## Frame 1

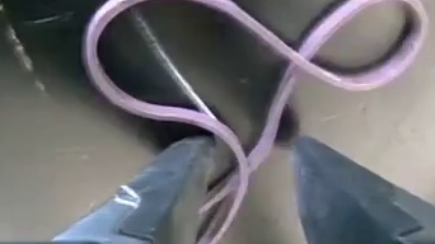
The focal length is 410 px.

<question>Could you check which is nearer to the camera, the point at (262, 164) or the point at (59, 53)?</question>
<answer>the point at (59, 53)</answer>
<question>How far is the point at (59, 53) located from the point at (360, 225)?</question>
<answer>6.6cm</answer>
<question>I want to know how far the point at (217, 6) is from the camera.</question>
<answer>8.5cm</answer>
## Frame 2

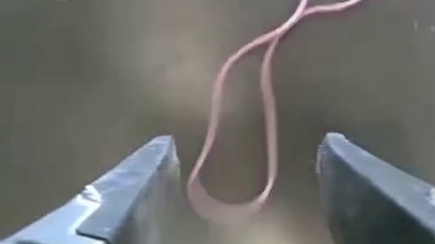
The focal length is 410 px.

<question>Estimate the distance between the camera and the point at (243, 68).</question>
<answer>18.5cm</answer>
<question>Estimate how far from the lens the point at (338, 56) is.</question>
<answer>17.8cm</answer>
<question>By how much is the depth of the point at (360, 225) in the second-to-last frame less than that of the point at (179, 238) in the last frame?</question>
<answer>11.8cm</answer>
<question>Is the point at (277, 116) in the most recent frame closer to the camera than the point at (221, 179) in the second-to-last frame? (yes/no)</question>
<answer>no</answer>
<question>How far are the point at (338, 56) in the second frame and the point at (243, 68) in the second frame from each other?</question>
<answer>4.2cm</answer>
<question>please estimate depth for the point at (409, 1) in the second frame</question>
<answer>17.3cm</answer>
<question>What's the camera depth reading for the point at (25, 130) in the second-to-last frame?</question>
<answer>9.3cm</answer>
